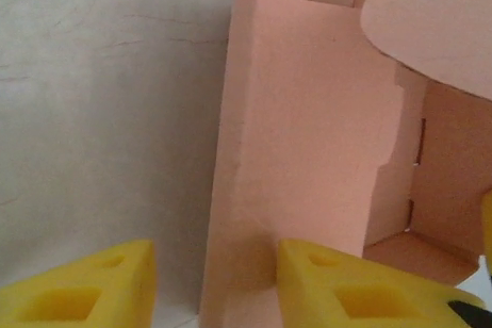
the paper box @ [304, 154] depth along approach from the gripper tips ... 1.6 cm.
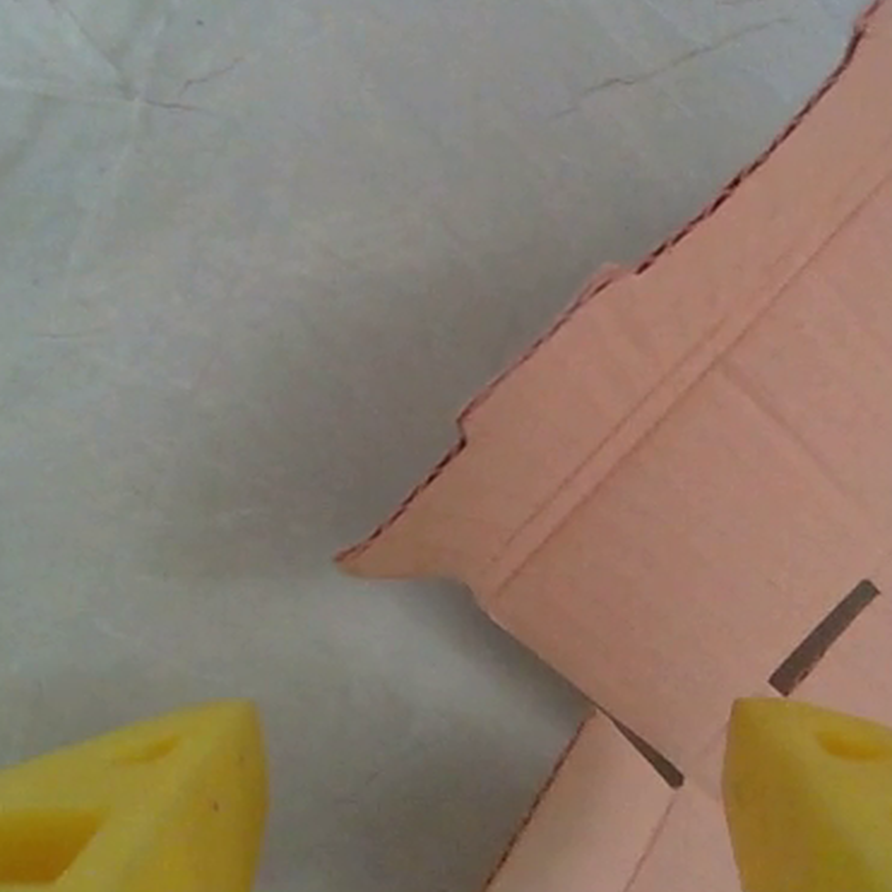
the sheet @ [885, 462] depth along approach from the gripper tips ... 4.1 cm.
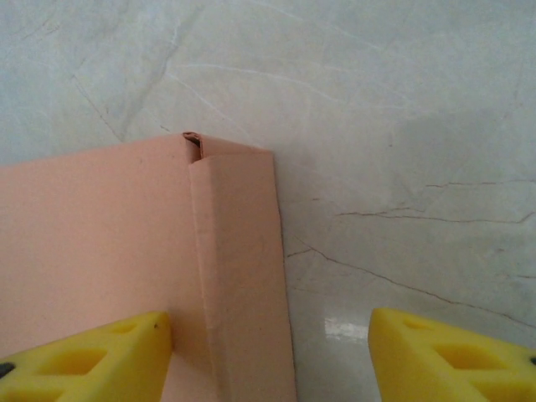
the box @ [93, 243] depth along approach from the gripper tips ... 1.8 cm.
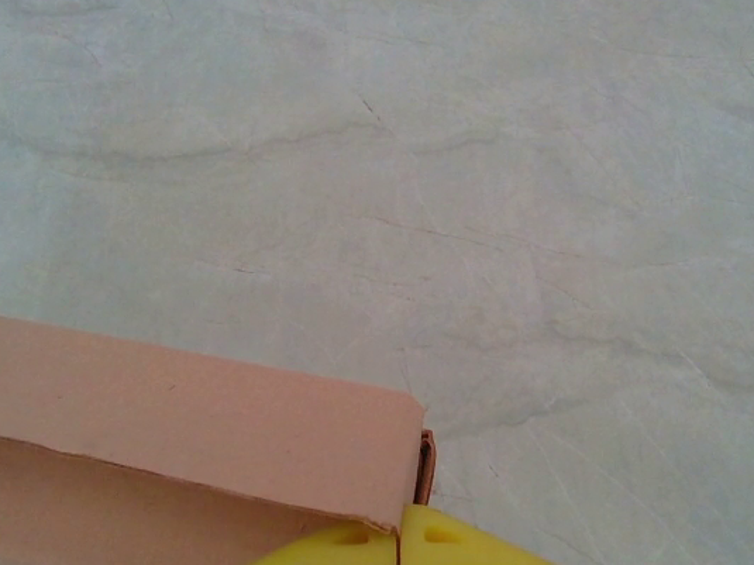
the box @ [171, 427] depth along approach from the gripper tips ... 1.1 cm.
